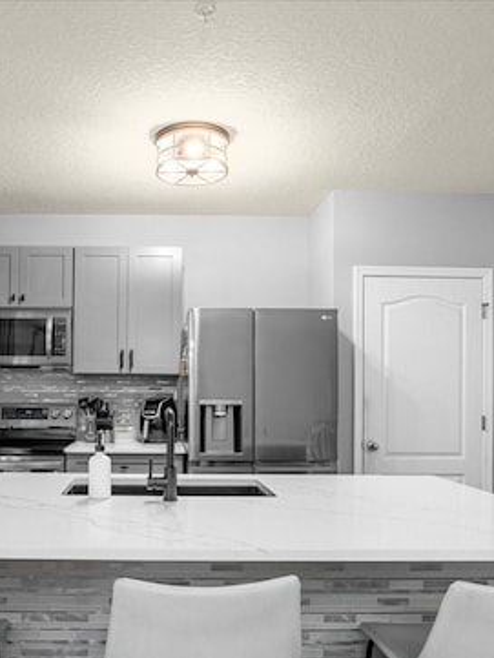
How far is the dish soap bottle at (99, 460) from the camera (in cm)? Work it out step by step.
Opposite edges: (99, 431), (99, 499)
True size ≈ 22.2 cm
Apparent size = 499 - 431 = 68 px
Focal length ≈ 660 px
Distance = focal length · true size / apparent size = 660 · 22.2 / 68 = 215.5 cm
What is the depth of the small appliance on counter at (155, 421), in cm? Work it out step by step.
Opposite edges: (157, 395), (157, 442)
True size ≈ 33.2 cm
Apparent size = 442 - 395 = 47 px
Distance = focal length · true size / apparent size = 660 · 33.2 / 47 = 466.2 cm
